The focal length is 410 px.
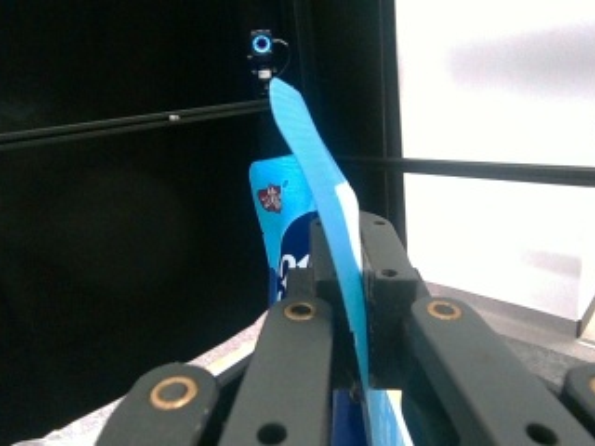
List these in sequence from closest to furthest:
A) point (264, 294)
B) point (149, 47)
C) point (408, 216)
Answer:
point (149, 47) < point (264, 294) < point (408, 216)

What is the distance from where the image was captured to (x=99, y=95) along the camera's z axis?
114.3 centimetres

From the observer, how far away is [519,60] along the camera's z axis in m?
1.402

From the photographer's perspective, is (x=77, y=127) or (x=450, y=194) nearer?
(x=77, y=127)

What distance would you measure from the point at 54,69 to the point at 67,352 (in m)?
0.791

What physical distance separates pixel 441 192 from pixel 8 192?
1561mm

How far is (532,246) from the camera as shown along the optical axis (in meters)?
1.559

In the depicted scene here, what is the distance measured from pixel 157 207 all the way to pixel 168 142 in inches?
8.19

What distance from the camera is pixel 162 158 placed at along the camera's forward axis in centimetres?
127.7

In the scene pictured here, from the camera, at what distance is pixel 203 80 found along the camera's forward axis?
4.365 feet

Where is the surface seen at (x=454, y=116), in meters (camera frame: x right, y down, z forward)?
(0.652, -0.444, 1.647)

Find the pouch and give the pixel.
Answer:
[320,175]

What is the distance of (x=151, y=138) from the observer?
4.070 feet

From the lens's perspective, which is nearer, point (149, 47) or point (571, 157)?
point (149, 47)

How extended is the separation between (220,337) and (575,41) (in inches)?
63.24

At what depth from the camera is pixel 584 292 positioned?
1.526 metres

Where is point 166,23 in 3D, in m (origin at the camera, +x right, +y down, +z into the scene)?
(-0.394, -0.603, 1.229)

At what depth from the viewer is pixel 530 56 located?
137.3 cm
